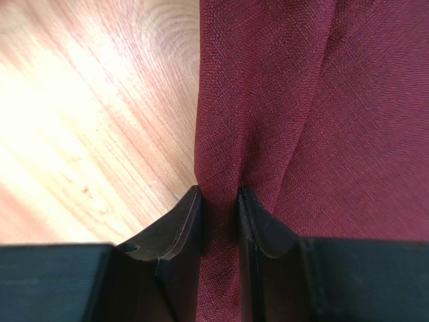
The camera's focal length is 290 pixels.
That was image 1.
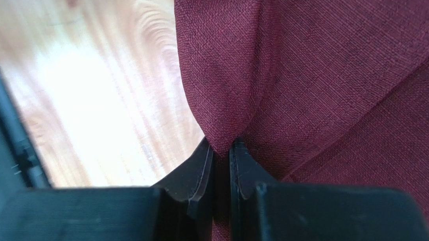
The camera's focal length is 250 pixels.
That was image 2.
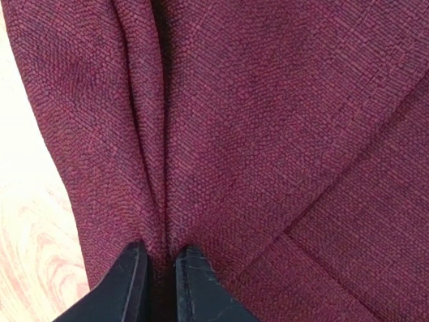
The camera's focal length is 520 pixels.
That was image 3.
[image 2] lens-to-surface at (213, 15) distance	129 millimetres
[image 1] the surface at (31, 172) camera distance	153 millimetres
